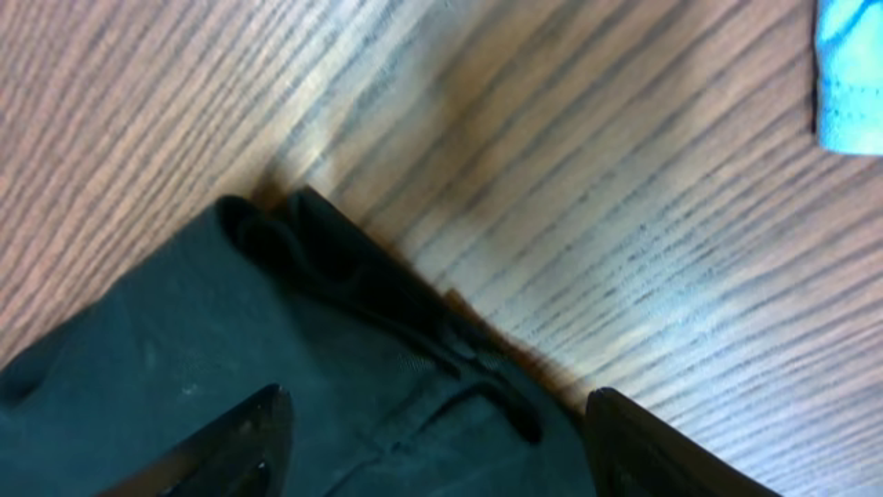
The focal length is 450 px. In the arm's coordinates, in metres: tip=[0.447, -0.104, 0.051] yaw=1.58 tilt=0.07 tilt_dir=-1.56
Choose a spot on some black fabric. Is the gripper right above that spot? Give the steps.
Black fabric: pixel (268, 301)
Where the gripper would land: (449, 283)
Gap right in the picture ≈ -0.058 m
Gap up in the picture ≈ -0.004 m
Picture right, in the arm's axes = (cos(yaw), sin(yaw)) = (cos(1.58), sin(1.58)) = (-0.009, 1.000)
Picture up, in the arm's axes = (-sin(yaw), cos(yaw)) = (-1.000, -0.009)
Move = gap right * picture right + gap up * picture up = -0.058 * (-0.009, 1.000) + (-0.004) * (-1.000, -0.009) = (0.005, -0.058) m
Goal = tip + move = (0.447, -0.104) + (0.005, -0.058) = (0.452, -0.162) m
Length of the move = sqrt(0.005^2 + (-0.058)^2) = 0.058 m
Lined up (within 0.02 m)? 0.058 >= 0.02, so no
